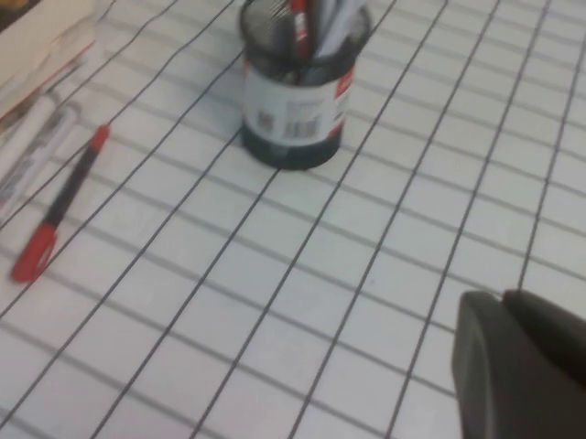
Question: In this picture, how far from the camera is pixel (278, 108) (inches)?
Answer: roughly 15.3 inches

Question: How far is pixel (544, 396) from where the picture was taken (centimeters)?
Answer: roughly 7.3 centimeters

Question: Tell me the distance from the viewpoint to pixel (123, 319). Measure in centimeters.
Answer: roughly 34.5 centimeters

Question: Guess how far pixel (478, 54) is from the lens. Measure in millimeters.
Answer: roughly 533 millimeters

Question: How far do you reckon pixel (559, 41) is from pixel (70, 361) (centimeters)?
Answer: roughly 52.6 centimeters

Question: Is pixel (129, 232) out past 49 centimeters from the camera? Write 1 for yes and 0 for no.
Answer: 0

